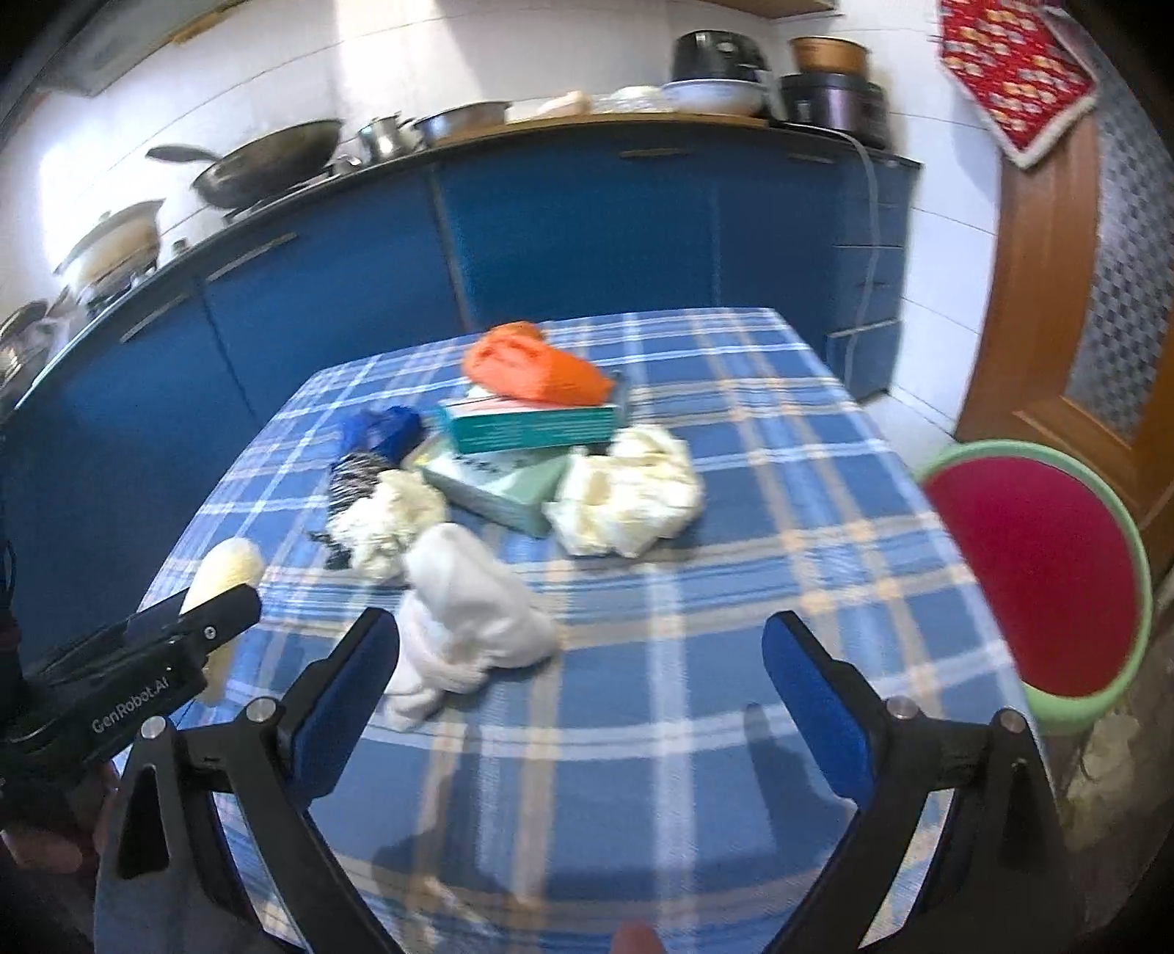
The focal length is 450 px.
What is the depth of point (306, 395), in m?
0.456
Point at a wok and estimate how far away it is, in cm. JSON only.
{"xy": [271, 164], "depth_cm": 48.7}
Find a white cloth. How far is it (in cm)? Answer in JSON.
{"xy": [621, 501], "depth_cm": 19.6}
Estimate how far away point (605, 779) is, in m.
0.134
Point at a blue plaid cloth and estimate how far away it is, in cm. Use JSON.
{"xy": [642, 776], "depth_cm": 13.3}
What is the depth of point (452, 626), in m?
0.147
